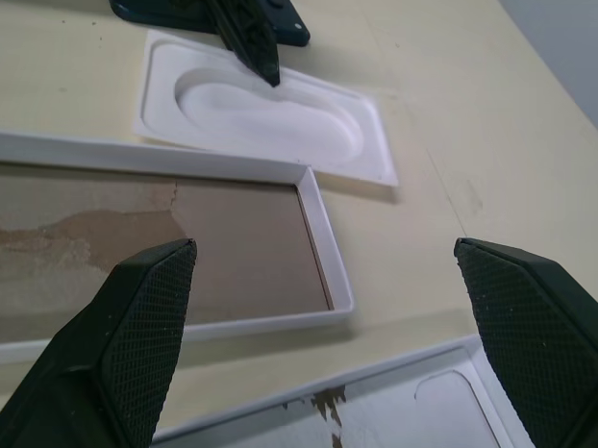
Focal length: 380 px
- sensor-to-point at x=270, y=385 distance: 16.7 centimetres.
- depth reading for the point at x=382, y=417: 17.9 centimetres.
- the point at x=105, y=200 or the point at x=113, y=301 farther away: The point at x=105, y=200.
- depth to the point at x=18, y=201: 16.6 centimetres.
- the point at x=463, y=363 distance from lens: 21.6 centimetres.
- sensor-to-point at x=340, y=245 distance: 23.1 centimetres.
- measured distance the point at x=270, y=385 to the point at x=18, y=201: 13.9 centimetres.
